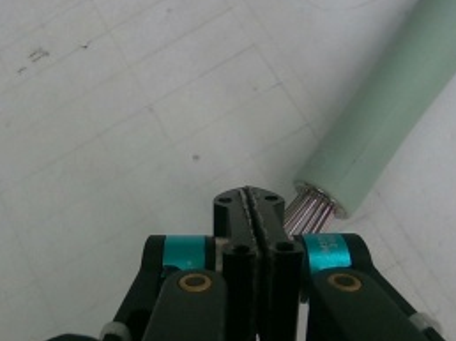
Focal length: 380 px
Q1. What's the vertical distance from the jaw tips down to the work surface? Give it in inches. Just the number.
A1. 1.1

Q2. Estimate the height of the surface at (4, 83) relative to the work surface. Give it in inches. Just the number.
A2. 0.0

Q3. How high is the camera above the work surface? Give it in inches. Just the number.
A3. 5.6

